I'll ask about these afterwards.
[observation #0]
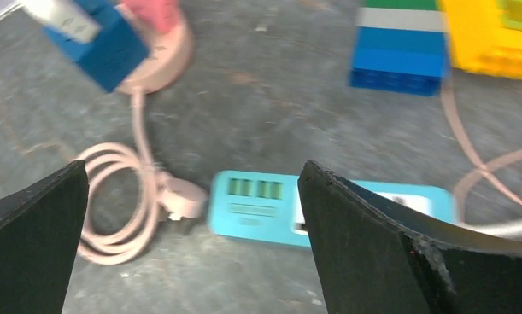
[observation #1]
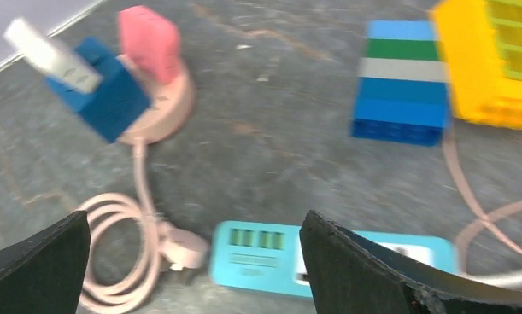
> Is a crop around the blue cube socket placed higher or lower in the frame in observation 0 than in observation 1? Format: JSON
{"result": "higher"}
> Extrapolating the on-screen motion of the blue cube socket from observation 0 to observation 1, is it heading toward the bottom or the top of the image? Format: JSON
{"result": "the bottom"}
